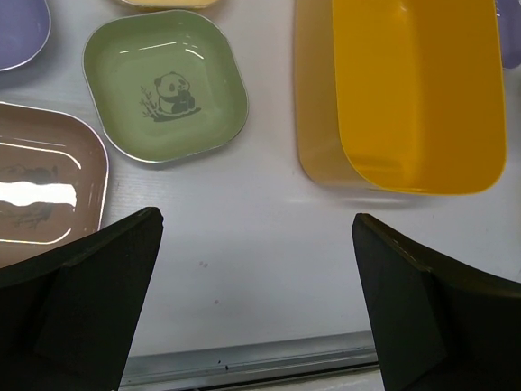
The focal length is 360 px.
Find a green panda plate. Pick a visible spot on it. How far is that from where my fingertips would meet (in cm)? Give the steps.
Where the fingertips would meet: pixel (255, 217), depth ≈ 14.9 cm
Green panda plate: pixel (162, 72), depth ≈ 37.0 cm
Forward = object depth - fingertip depth = 37.0 - 14.9 = 22.1 cm
Right of the fingertips ≈ -10.6 cm
Down from the fingertips ≈ -12.6 cm
Total distance = sqrt(forward^2 + right^2 + down^2) = sqrt(22.1^2 + (-10.6)^2 + (-12.6)^2) = 27.6 cm
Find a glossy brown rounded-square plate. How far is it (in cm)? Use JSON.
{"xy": [44, 160], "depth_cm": 31.9}
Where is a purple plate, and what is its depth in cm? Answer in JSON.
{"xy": [508, 7], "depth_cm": 54.7}
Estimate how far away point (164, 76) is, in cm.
37.0
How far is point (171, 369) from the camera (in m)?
0.34
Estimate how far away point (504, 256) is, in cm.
50.8
